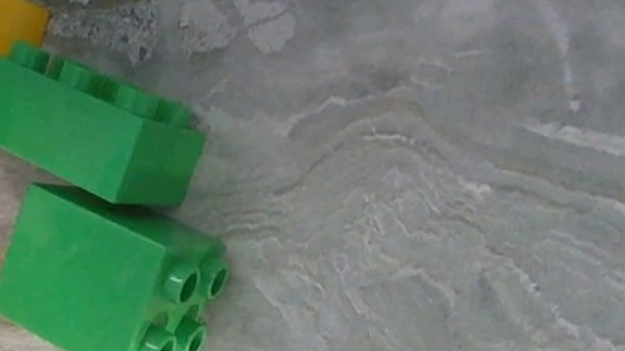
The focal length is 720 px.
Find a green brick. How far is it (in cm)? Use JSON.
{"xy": [109, 282], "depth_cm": 15.5}
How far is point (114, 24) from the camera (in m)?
0.19
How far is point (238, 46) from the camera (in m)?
0.17
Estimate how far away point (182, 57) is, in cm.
18.1
